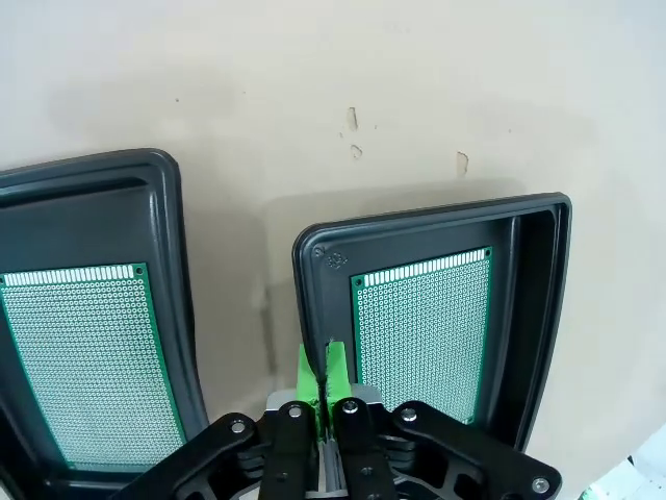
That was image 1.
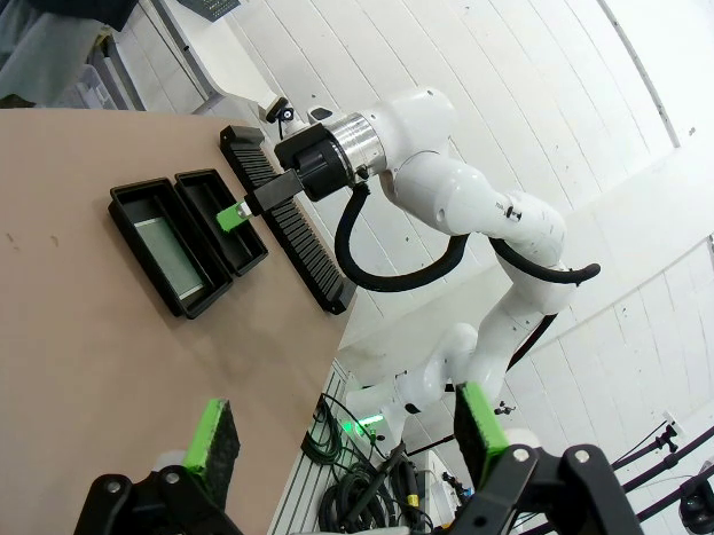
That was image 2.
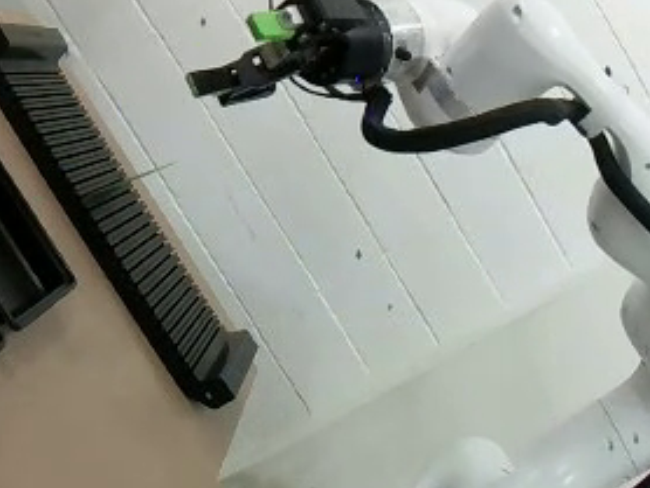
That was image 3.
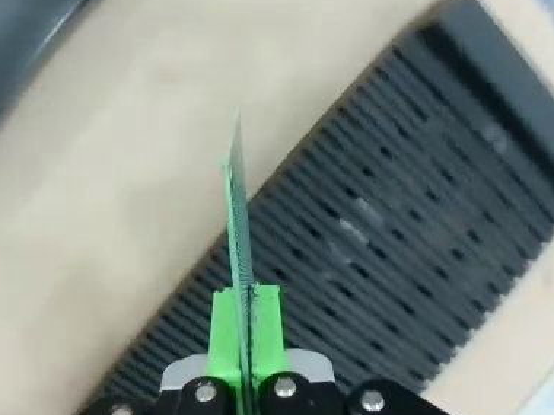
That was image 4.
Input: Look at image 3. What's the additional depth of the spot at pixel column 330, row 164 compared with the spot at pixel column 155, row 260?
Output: Approx. 1051 millimeters.
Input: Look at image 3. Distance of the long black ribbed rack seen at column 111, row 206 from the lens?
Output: Approx. 903 millimeters.
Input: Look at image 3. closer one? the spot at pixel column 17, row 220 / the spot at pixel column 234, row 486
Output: The spot at pixel column 17, row 220.
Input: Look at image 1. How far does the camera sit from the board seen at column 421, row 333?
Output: Approx. 168 millimeters.
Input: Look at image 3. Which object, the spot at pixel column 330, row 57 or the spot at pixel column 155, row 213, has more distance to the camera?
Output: The spot at pixel column 155, row 213.
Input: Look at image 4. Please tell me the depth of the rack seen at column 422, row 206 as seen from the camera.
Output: Approx. 310 millimeters.
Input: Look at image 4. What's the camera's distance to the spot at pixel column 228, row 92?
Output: Approx. 295 millimeters.
